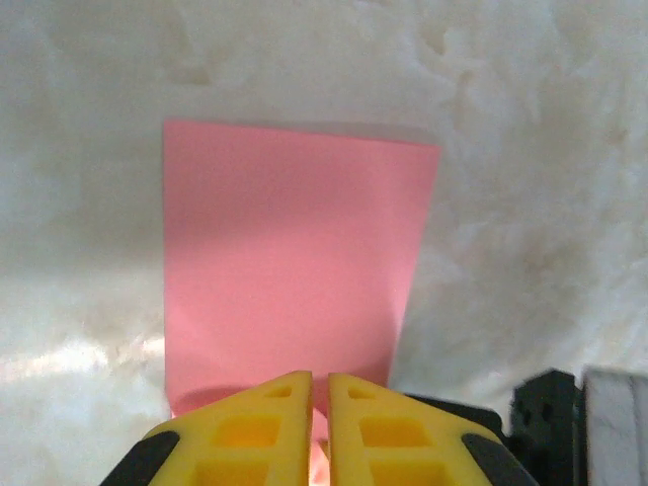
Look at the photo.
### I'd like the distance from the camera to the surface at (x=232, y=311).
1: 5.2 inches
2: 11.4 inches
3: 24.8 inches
1

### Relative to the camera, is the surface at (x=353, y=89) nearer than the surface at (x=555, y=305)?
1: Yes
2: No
1

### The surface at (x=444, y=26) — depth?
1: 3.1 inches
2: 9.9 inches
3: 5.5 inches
3

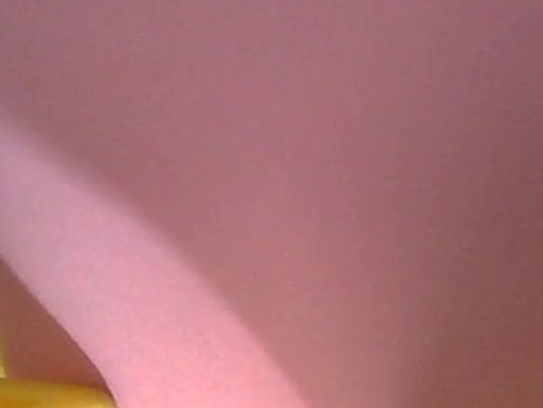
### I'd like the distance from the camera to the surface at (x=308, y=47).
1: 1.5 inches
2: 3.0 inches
2

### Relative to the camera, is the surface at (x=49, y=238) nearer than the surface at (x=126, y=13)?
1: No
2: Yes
1

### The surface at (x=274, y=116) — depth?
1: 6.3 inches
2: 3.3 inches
2

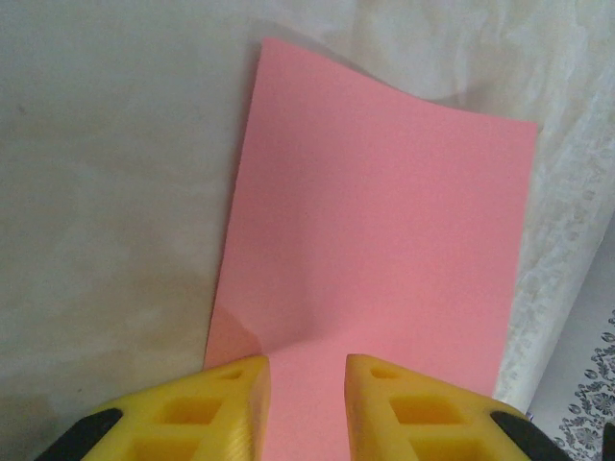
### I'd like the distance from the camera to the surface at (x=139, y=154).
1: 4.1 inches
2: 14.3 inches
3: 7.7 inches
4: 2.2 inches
4

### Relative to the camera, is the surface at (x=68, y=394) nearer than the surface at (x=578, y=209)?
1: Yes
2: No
1

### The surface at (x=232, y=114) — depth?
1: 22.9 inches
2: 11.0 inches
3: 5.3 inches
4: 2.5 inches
4

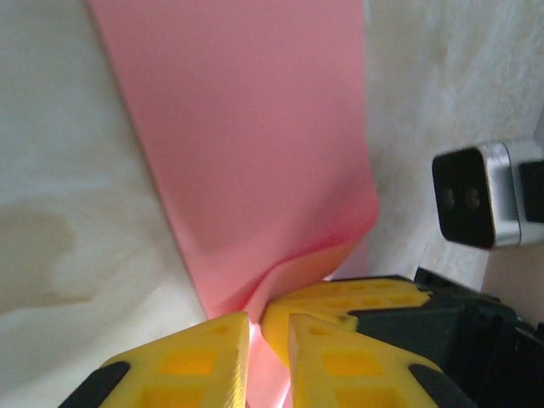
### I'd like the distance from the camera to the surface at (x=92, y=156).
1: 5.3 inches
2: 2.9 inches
2

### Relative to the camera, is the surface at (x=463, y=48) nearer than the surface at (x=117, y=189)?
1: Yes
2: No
2

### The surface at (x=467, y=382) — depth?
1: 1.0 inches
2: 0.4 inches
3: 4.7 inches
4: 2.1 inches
3

